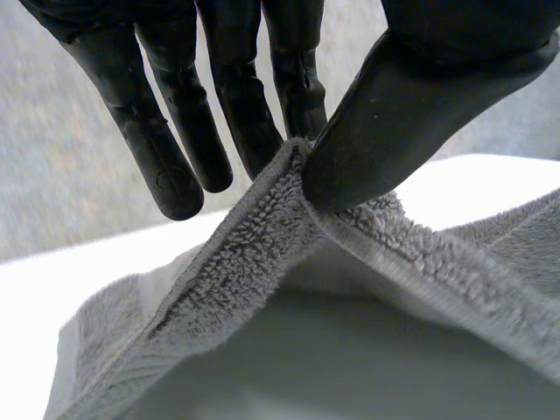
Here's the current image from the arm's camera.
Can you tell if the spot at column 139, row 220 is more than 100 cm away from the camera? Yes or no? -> no
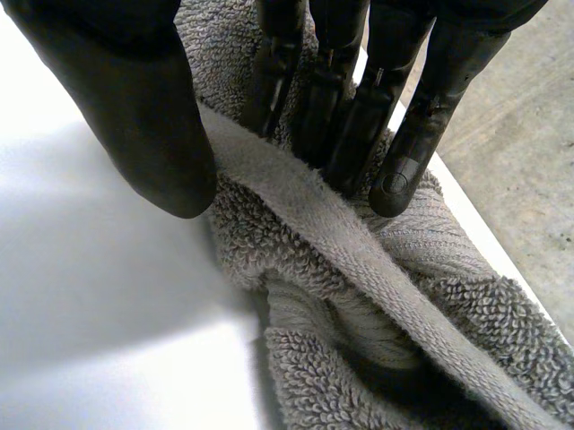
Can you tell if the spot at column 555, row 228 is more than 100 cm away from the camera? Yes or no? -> no
